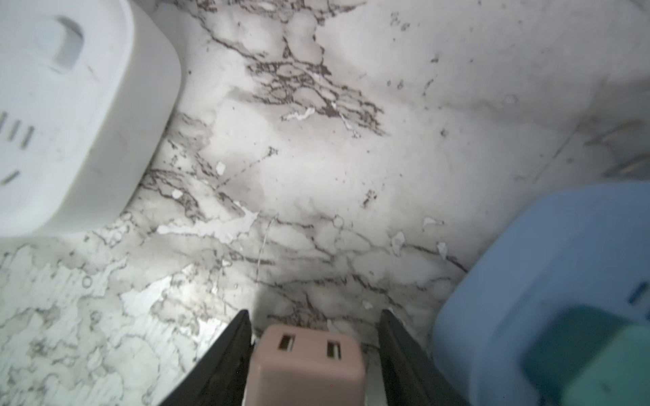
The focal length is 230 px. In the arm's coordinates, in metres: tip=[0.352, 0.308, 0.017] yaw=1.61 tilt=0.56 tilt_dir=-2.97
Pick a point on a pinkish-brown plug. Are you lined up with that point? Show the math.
Pinkish-brown plug: at (305, 362)
Spot straight below the gripper: (312, 324)
Gap right in the picture ≈ -0.001 m
Gap up in the picture ≈ -0.003 m
Picture right, in the arm's axes = (cos(yaw), sin(yaw)) = (cos(1.61), sin(1.61)) = (-0.039, 0.999)
Picture up, in the arm's axes = (-sin(yaw), cos(yaw)) = (-0.999, -0.039)
Move = gap right * picture right + gap up * picture up = -0.001 * (-0.039, 0.999) + (-0.003) * (-0.999, -0.039) = (0.003, -0.001) m
Target = tip + move = (0.352, 0.308) + (0.003, -0.001) = (0.355, 0.307) m
Distance to move = sqrt(0.003^2 + (-0.001)^2) = 0.003 m
Lined up (within 0.02 m)? 0.003 < 0.02, so yes
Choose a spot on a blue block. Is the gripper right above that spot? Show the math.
Blue block: at (545, 281)
Spot straight below the gripper: (312, 324)
Gap right in the picture ≈ 0.069 m
Gap up in the picture ≈ 0.023 m
Picture right, in the arm's axes = (cos(yaw), sin(yaw)) = (cos(1.61), sin(1.61)) = (-0.039, 0.999)
Picture up, in the arm's axes = (-sin(yaw), cos(yaw)) = (-0.999, -0.039)
Move = gap right * picture right + gap up * picture up = 0.069 * (-0.039, 0.999) + 0.023 * (-0.999, -0.039) = (-0.026, 0.068) m
Target = tip + move = (0.352, 0.308) + (-0.026, 0.068) = (0.326, 0.376) m
Distance to move = sqrt((-0.026)^2 + 0.068^2) = 0.073 m
Lined up (within 0.02 m)? 0.073 >= 0.02, so no
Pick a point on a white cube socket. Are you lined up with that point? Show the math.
White cube socket: at (70, 116)
Spot straight below the gripper: (312, 324)
Gap right in the picture ≈ -0.084 m
Gap up in the picture ≈ 0.075 m
Picture right, in the arm's axes = (cos(yaw), sin(yaw)) = (cos(1.61), sin(1.61)) = (-0.039, 0.999)
Picture up, in the arm's axes = (-sin(yaw), cos(yaw)) = (-0.999, -0.039)
Move = gap right * picture right + gap up * picture up = -0.084 * (-0.039, 0.999) + 0.075 * (-0.999, -0.039) = (-0.072, -0.087) m
Target = tip + move = (0.352, 0.308) + (-0.072, -0.087) = (0.280, 0.221) m
Distance to move = sqrt((-0.072)^2 + (-0.087)^2) = 0.113 m
Lined up (within 0.02 m)? 0.113 >= 0.02, so no
